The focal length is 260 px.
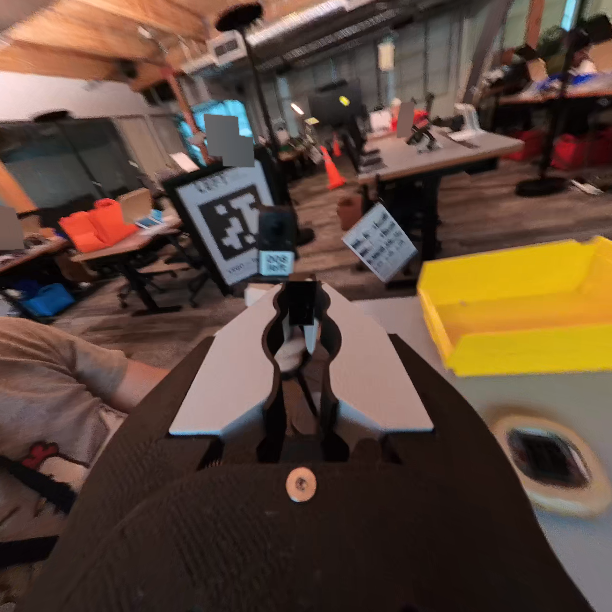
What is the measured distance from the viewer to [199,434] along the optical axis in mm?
63

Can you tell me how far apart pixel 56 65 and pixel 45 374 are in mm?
7400

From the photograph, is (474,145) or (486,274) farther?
(474,145)

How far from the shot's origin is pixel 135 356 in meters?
1.965

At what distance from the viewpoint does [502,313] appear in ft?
1.607

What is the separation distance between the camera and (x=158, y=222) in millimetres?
2394

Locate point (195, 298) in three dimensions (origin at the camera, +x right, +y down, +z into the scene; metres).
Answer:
(-1.082, -0.073, 2.515)

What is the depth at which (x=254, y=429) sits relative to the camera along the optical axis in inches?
2.74

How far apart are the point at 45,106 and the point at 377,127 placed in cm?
583.1

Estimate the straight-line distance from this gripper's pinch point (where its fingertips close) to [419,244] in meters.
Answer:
2.296

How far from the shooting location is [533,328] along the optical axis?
0.445 metres

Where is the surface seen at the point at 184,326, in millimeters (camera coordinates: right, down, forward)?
(-1023, 170, 2155)

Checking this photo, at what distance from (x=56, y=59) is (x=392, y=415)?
770.8 centimetres

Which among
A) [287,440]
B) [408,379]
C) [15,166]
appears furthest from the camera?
[15,166]

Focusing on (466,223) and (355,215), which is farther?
(355,215)

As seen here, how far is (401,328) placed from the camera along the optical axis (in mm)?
527

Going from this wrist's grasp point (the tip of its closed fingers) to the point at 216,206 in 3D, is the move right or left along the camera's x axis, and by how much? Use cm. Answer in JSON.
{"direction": "left", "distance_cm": 21.0}

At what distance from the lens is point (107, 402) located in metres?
0.397

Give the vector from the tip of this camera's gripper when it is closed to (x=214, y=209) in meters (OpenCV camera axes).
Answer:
(-0.216, -0.217, 0.457)

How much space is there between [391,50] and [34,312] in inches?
267.43

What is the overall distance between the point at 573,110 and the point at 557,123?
69.5 centimetres

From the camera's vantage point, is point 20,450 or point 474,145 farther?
point 474,145

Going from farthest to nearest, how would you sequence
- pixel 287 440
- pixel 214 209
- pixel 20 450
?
pixel 214 209 → pixel 287 440 → pixel 20 450

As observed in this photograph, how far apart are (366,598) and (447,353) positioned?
0.407 metres

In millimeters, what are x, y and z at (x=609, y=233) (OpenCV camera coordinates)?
(2047, -487, 1733)

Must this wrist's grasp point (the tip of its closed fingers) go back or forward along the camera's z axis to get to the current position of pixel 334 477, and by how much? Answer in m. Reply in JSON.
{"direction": "back", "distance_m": 0.102}

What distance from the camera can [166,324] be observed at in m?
2.259
